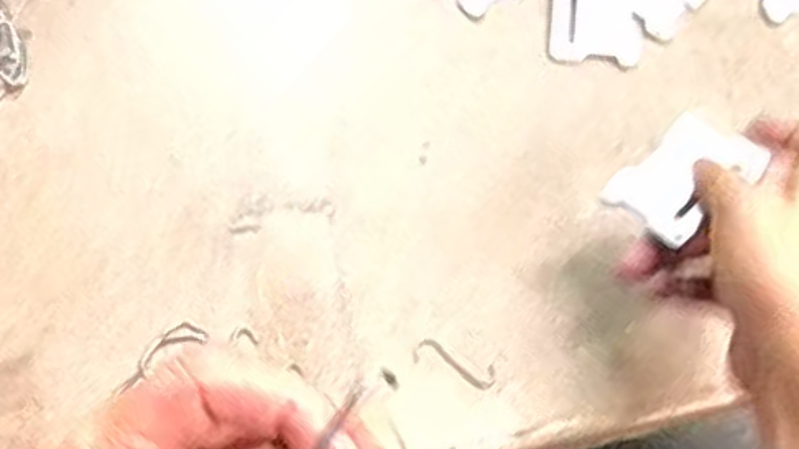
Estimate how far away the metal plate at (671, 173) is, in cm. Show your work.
Endpoints: (647, 233), (750, 140)
Physical size ≈ 5.6 cm
Size in pixels = √((750 - 647)² + (233 - 140)²) = 139 px
Focal length ≈ 970 px
Depth = focal length × physical size / size in pixels = 970 × 5.6 / 139 = 39.1 cm
